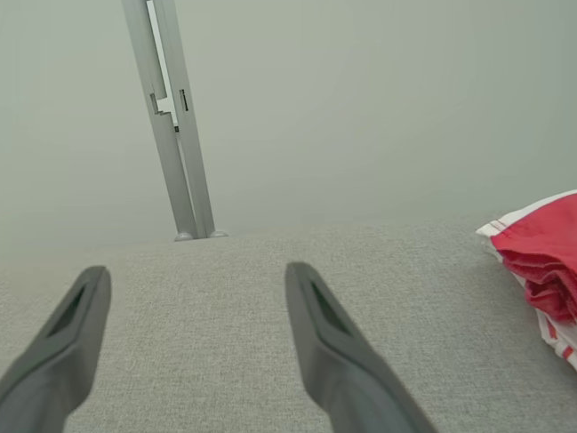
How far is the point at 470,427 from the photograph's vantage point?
24.8 cm

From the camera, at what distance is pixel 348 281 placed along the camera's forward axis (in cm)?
38.2

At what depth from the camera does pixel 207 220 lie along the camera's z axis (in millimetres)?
820

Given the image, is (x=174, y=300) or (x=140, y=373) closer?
(x=140, y=373)

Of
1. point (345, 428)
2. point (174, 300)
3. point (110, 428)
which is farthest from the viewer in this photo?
point (174, 300)

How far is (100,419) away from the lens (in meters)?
0.253

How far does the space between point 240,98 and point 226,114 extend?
0.034 meters

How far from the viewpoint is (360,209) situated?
32.27 inches

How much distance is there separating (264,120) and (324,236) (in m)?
0.339

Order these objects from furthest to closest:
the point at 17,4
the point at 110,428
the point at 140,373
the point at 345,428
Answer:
the point at 17,4 > the point at 140,373 > the point at 110,428 > the point at 345,428

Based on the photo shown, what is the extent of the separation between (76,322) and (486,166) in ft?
2.645

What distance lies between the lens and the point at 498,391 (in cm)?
27.1

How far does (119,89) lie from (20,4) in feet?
0.697

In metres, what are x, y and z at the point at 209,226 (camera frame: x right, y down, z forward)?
(-0.147, 0.018, 0.824)

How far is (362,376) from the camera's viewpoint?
79mm

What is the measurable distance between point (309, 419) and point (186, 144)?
59.3 cm

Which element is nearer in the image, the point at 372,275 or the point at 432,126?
the point at 372,275

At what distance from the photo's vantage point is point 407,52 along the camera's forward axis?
2.368 ft

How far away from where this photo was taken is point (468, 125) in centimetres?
77.2

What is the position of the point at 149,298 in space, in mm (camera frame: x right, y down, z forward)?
(-122, 73, 376)

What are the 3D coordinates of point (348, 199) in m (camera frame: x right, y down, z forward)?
(0.099, -0.028, 0.812)

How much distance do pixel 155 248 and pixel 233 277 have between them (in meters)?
0.134

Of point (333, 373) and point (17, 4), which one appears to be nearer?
point (333, 373)
